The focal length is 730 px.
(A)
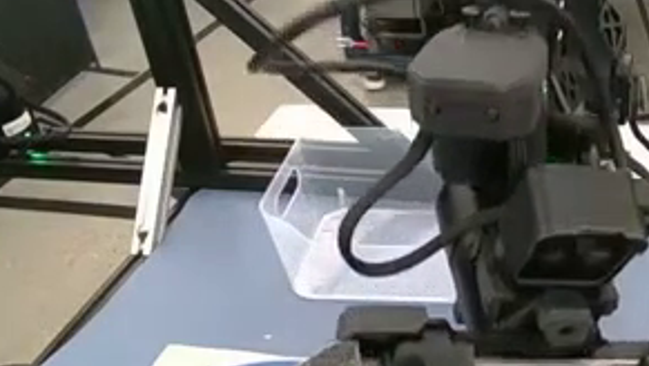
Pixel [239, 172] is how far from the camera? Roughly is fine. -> 72 cm
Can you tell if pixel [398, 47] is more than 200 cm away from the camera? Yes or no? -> yes
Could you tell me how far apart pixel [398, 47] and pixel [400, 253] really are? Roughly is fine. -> 243 cm
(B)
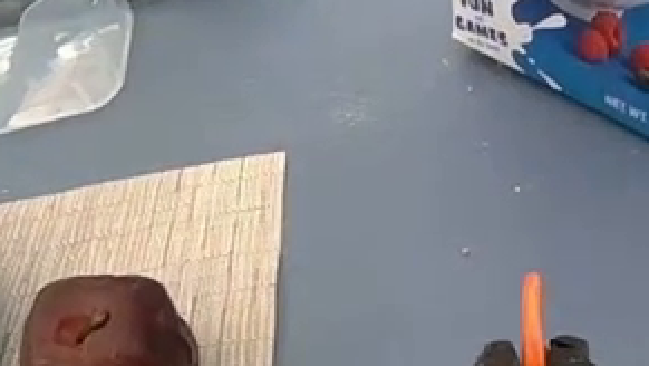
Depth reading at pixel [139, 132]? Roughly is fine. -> 48 cm
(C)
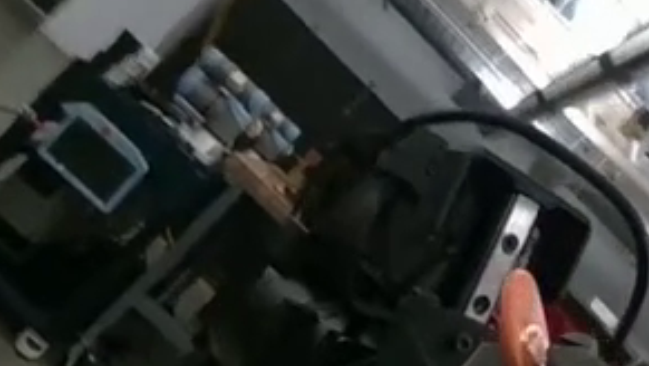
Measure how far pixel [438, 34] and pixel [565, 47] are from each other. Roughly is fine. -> 89 cm
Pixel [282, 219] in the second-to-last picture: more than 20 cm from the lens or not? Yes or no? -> yes
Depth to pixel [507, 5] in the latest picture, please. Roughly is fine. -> 456 cm
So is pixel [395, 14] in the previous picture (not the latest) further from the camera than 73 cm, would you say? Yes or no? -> no
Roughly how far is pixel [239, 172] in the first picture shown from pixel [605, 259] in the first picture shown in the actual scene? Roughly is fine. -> 49 cm
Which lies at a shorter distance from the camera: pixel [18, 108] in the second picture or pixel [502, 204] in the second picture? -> pixel [502, 204] in the second picture
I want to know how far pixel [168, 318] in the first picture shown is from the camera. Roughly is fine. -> 57 cm
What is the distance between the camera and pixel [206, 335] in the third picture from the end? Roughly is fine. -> 55 cm
